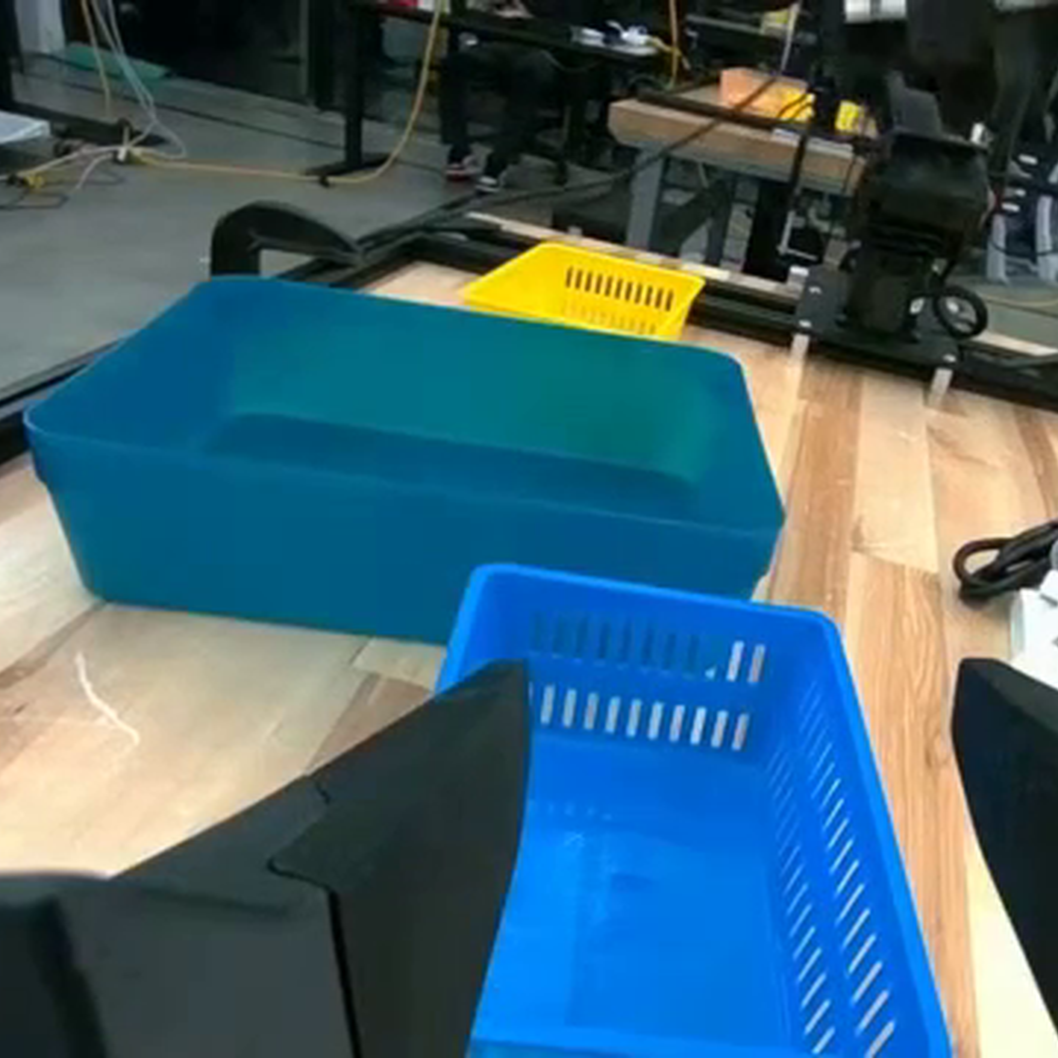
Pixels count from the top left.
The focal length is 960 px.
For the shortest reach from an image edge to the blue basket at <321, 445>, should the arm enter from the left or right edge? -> left
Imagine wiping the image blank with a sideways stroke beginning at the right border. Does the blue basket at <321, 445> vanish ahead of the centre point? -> no
